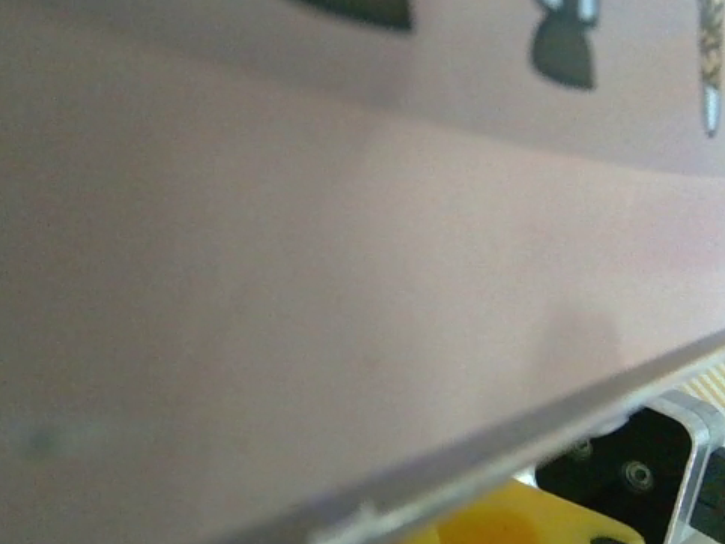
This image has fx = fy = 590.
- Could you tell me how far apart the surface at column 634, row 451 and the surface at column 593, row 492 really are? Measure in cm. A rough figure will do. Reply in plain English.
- They're about 2 centimeters apart.
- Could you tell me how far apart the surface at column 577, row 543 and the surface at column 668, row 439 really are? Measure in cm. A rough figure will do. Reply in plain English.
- They're about 12 centimeters apart.
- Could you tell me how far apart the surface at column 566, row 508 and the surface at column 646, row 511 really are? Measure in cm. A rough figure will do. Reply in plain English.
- They're about 12 centimeters apart.
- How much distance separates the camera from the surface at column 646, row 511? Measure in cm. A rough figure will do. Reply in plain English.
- I'd say 16 centimeters.
